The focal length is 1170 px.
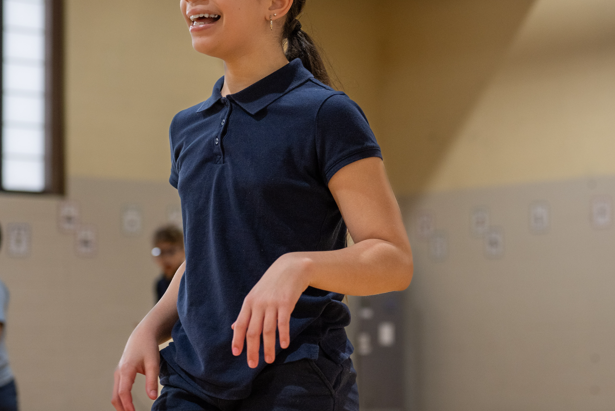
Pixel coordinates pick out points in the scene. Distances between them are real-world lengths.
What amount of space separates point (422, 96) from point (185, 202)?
12261 millimetres

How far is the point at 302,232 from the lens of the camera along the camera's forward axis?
190 centimetres

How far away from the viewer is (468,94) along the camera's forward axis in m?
13.7

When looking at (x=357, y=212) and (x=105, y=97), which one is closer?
(x=357, y=212)

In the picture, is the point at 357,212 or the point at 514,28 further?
the point at 514,28

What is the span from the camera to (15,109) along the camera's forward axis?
11.9 m

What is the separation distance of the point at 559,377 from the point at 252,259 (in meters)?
11.2

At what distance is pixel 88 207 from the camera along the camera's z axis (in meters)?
12.0

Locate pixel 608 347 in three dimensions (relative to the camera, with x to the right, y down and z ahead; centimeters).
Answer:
(311, 147, 1219)

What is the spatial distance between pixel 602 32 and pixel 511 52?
3.64 ft

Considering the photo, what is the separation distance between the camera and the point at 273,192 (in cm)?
187

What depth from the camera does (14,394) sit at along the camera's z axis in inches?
201

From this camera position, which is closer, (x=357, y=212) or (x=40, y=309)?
(x=357, y=212)

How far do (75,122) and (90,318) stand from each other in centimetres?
202

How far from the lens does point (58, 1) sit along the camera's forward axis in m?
12.1

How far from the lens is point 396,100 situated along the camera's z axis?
1437cm

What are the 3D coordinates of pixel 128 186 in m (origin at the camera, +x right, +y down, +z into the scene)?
(-1.89, -0.20, 12.32)

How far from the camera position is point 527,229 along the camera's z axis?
1298cm

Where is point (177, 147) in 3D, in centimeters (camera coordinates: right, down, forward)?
(-23, -10, 207)

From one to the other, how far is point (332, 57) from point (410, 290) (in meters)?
3.24

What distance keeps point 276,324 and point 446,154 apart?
40.1ft
